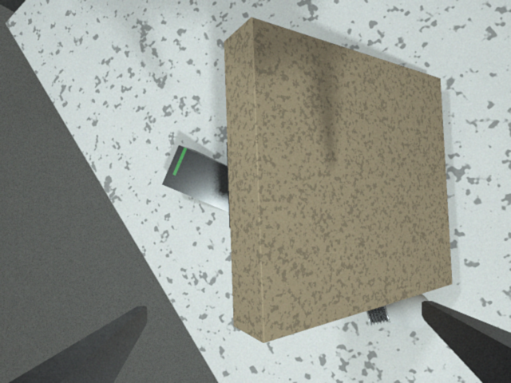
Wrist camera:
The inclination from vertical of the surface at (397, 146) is 41°.
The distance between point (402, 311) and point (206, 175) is 22 cm.
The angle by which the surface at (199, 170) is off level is 28°.
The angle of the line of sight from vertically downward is 16°.
